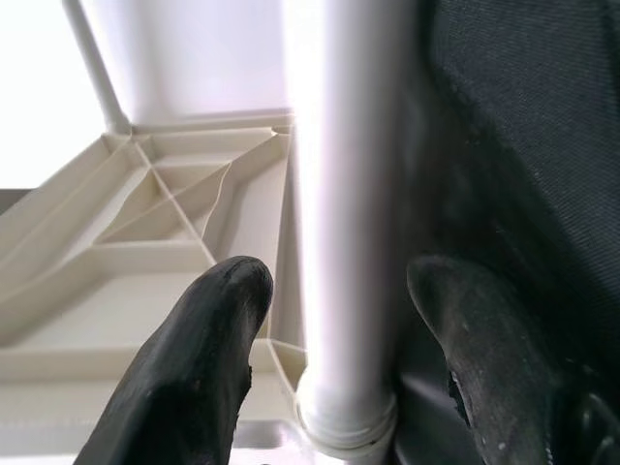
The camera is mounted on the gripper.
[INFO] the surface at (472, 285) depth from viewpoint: 3.0 in
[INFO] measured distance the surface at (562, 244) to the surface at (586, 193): 0.4 in
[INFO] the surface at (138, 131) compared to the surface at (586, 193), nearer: the surface at (586, 193)
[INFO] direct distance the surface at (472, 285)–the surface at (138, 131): 27.6 in
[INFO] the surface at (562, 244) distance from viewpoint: 2.8 in
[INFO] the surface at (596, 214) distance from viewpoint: 2.6 in
